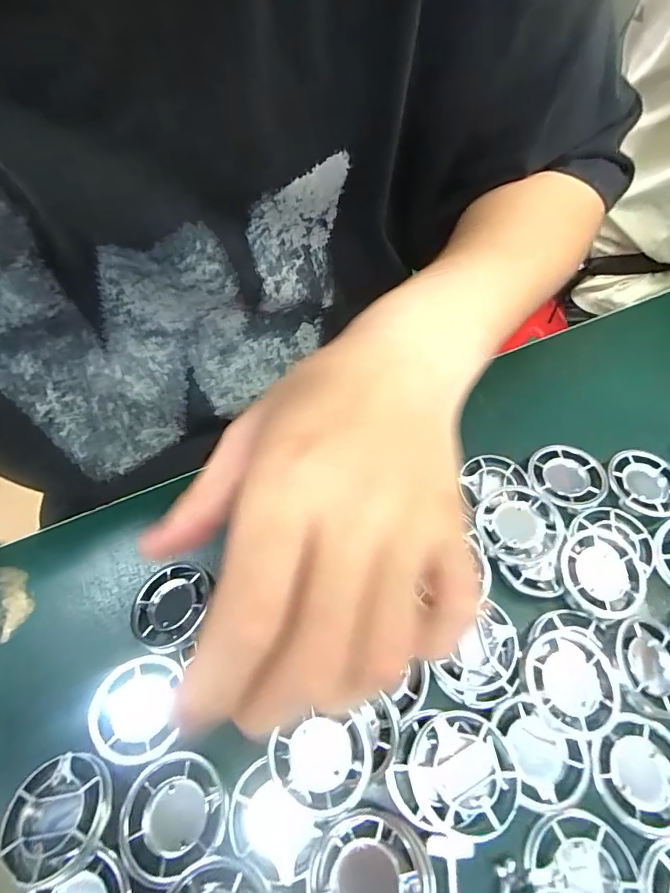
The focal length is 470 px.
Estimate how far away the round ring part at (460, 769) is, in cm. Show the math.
Opposite edges: (385, 779), (519, 779)
True size ≈ 5.0 cm
Size in pixels = 519 - 385 = 134 px
Distance = focal length × true size / size in pixels = 470 × 5.0 / 134 = 17.5 cm
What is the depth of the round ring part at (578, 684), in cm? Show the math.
Opposite edges: (571, 632), (572, 733)
True size ≈ 4.2 cm
Size in pixels = √((572 - 571)² + (733 - 632)²) = 101 px
Distance = focal length × true size / size in pixels = 470 × 4.2 / 101 = 19.5 cm
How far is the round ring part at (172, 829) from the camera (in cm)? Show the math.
Opposite edges: (168, 754), (168, 889)
True size ≈ 4.9 cm
Size in pixels = 889 - 754 = 135 px
Distance = focal length × true size / size in pixels = 470 × 4.9 / 135 = 17.1 cm
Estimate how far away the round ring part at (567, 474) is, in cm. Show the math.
Opposite edges: (528, 477), (607, 477)
True size ≈ 4.2 cm
Size in pixels = 607 - 528 = 79 px
Distance = focal length × true size / size in pixels = 470 × 4.2 / 79 = 25.0 cm
